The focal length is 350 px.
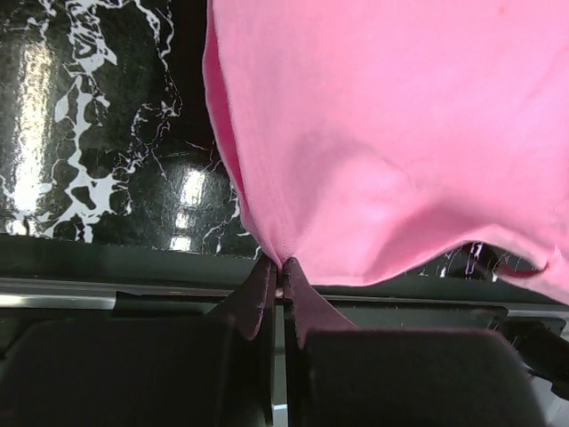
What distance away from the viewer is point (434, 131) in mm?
312

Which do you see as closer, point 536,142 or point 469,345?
point 469,345

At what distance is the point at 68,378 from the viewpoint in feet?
0.10

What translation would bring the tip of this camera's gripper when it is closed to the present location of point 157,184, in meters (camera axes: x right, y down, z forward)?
(-0.086, -0.041, 0.089)

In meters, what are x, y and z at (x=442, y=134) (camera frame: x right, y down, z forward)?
(0.144, -0.075, 0.317)

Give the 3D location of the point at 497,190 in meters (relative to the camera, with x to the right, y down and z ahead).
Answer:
(0.228, -0.028, 0.370)

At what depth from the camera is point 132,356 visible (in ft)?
0.10

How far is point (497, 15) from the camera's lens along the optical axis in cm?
29.5

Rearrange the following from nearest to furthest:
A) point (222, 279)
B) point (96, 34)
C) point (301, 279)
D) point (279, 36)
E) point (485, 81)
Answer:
1. point (301, 279)
2. point (96, 34)
3. point (279, 36)
4. point (222, 279)
5. point (485, 81)

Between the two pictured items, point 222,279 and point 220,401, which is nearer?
point 220,401

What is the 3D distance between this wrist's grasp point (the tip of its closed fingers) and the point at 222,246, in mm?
136

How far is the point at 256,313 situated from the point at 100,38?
0.20 meters

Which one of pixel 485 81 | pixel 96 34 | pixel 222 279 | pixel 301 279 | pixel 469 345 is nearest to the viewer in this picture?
pixel 469 345

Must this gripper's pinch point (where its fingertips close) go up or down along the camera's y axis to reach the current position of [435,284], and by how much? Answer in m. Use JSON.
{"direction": "down", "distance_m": 0.060}

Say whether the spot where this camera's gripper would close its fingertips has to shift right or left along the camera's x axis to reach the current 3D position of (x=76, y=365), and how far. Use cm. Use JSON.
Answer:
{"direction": "left", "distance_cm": 1.7}

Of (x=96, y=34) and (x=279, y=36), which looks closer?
(x=96, y=34)

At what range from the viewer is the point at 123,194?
9.13 inches

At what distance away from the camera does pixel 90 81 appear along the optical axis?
0.20 metres

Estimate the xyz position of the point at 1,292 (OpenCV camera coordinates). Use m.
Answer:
(-0.185, 0.049, 0.223)

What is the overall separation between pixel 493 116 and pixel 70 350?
1.291 ft

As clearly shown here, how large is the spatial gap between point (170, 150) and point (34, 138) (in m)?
0.08

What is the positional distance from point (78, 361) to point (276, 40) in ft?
0.74

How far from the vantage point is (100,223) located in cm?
23.3

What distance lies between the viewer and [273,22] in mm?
216

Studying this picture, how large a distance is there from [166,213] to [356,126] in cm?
15.7

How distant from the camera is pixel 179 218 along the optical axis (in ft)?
0.83

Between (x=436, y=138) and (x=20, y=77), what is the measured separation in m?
0.31
